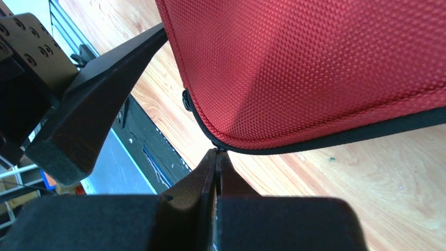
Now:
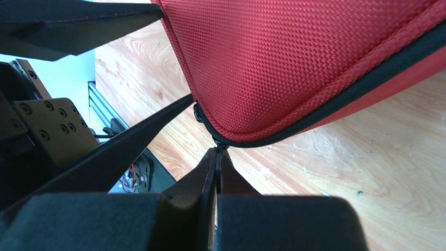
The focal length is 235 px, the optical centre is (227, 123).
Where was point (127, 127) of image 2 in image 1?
[98, 56]
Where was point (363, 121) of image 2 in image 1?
hidden
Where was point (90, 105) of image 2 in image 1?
[52, 24]
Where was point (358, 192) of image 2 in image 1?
[331, 158]
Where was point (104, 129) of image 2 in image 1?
[73, 57]
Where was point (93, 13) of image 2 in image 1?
out of view
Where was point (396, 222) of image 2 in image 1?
[357, 187]
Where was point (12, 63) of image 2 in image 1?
out of view
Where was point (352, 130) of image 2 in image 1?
hidden
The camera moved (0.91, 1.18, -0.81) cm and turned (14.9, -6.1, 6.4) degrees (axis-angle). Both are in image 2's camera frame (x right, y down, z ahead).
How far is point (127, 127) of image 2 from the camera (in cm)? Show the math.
Match in image 1: (98, 56)
Lens distortion: small
With the camera's turn undone = (98, 56) rotated by (-14.9, 6.1, -6.4) degrees = (129, 133)
Parallax in y = 133 - 127 = 6 px, too small to triangulate
Depth ≈ 49.4 cm
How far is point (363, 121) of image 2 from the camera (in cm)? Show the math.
Match in image 1: hidden, so can't triangulate
Depth ≈ 15.9 cm
